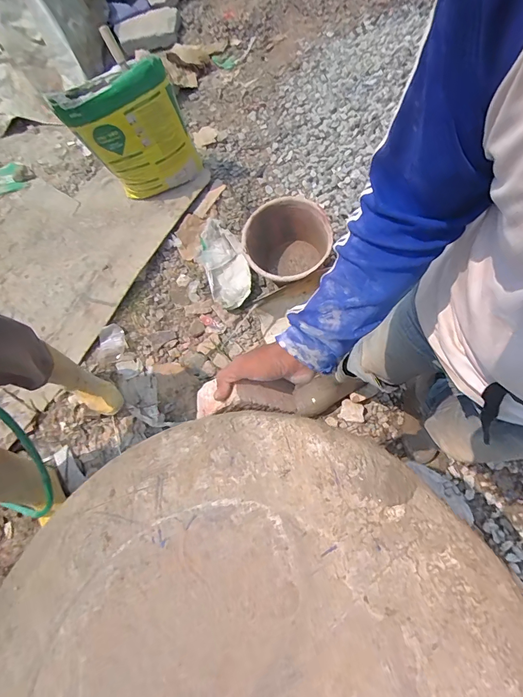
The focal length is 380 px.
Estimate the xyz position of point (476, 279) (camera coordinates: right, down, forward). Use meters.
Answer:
(0.217, -0.070, 0.372)

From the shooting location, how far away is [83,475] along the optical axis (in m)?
1.298

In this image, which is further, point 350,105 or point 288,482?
point 350,105

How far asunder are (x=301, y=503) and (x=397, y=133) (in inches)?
13.65

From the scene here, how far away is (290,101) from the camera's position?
1.629m

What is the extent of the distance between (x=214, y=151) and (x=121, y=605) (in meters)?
1.655

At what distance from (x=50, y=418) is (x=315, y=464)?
1254mm

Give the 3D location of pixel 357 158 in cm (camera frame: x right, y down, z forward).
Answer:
(37.6, -74.3, 141.2)

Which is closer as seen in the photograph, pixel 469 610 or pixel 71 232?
pixel 469 610

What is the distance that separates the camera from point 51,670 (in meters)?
0.361

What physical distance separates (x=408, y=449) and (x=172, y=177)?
50.98 inches

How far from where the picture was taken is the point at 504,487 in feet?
3.750

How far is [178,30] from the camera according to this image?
1.778m

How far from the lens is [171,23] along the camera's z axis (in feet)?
5.779

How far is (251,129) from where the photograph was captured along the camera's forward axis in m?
1.635

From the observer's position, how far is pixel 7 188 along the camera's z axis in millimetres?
1521

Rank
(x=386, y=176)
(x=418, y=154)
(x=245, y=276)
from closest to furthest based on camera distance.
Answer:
(x=418, y=154), (x=386, y=176), (x=245, y=276)

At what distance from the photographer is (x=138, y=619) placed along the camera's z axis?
36.0 centimetres

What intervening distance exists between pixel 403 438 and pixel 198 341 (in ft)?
2.510

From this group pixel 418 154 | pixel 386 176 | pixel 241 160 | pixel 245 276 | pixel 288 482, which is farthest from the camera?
pixel 241 160

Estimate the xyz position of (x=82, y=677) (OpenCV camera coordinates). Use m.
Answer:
(-0.153, 0.281, 0.350)

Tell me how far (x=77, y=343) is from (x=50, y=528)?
42.54 inches

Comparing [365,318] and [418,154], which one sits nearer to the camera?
[418,154]
